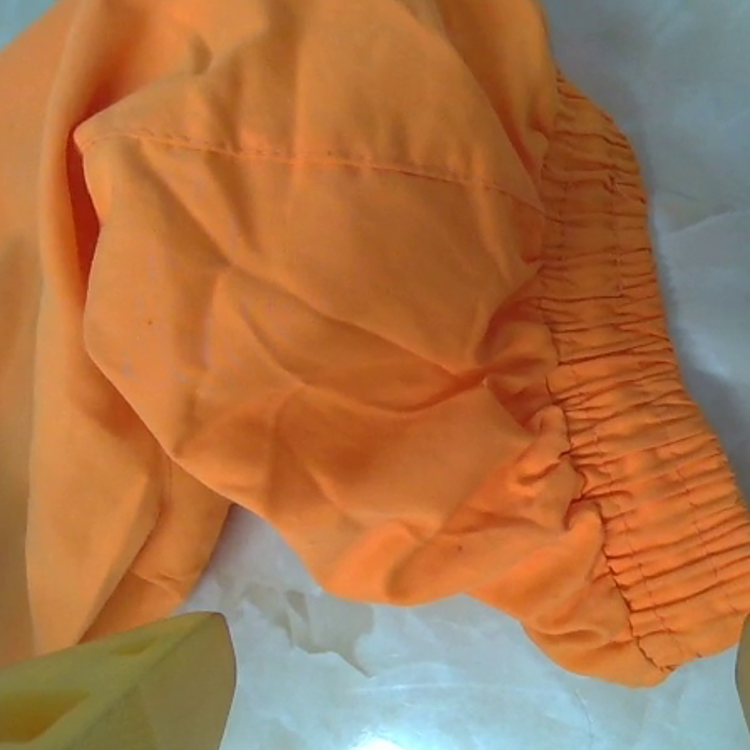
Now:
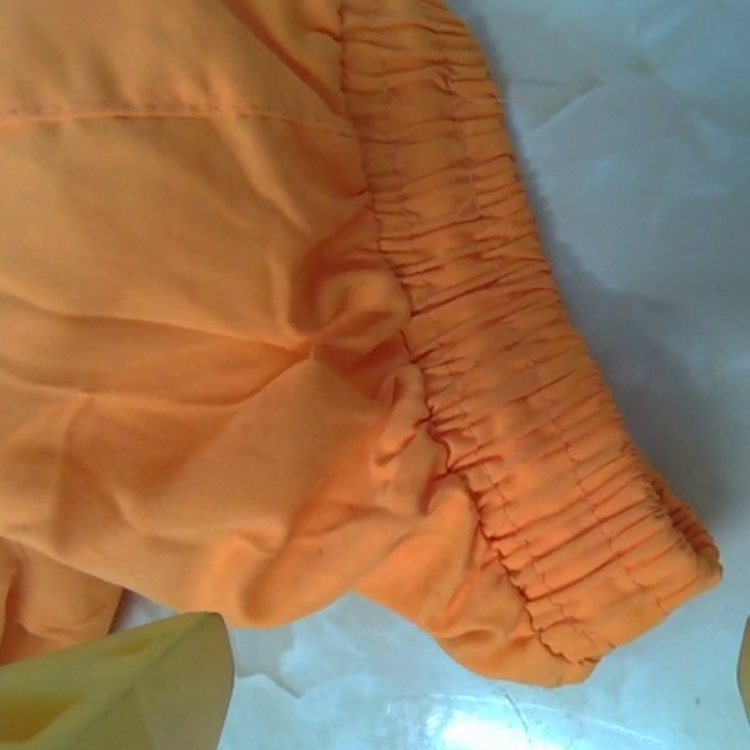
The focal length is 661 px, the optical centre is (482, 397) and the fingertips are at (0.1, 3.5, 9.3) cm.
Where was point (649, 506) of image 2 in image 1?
out of view
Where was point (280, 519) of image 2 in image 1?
[440, 516]
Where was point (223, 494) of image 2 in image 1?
[407, 488]
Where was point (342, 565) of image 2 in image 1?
[481, 561]
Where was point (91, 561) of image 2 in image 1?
[289, 526]
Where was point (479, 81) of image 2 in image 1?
[635, 186]
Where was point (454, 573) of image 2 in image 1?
[576, 581]
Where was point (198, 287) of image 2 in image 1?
[426, 314]
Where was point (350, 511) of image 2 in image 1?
[488, 518]
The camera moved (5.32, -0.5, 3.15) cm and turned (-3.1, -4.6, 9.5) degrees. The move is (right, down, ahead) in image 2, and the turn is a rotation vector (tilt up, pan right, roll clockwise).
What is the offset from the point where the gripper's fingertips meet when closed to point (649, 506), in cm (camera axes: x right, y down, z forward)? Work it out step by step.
In image 1: out of view, so can't triangulate
Estimated depth ≈ 13.6 cm
Right of the camera = (x - centre x) * depth / focal length = (649 - 482) * 13.6 / 661 = 3.4 cm
Down from the camera = (y - centre y) * depth / focal length = (506 - 397) * 13.6 / 661 = 2.2 cm
From the fingertips = (right, down, depth) - fingertips = (3.4, 2.2, 13.6) - (0.1, 3.5, 9.3) = (3.3, -1.3, 4.3) cm
Between the fingers? no
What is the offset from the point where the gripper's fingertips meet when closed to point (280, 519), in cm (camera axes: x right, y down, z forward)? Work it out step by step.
In image 1: (440, 516)
Lens distortion: small
Without the rotation = (440, 516) rotated by (3.1, 4.6, -9.5) degrees = (510, 480)
Parallax in x = 510 - 280 = 230 px
Pixels from centre = 510 - 482 = 28 px
Depth = (focal length * move right - pixels from centre * move ahead) / parallax = (661 * 5.32 - 28 * 3.15) / 230 = (3516.52 - 88.2) / 230 = 3428.32 / 230 = 14.9 cm
Right of the camera = (x - centre x) * depth / focal length = (280 - 482) * 14.9 / 661 = -4.6 cm
Down from the camera = (y - centre y) * depth / focal length = (519 - 397) * 14.9 / 661 = 2.8 cm
From the fingertips = (right, down, depth) - fingertips = (-4.6, 2.8, 14.9) - (0.1, 3.5, 9.3) = (-4.7, -0.7, 5.6) cm
Between the fingers? no
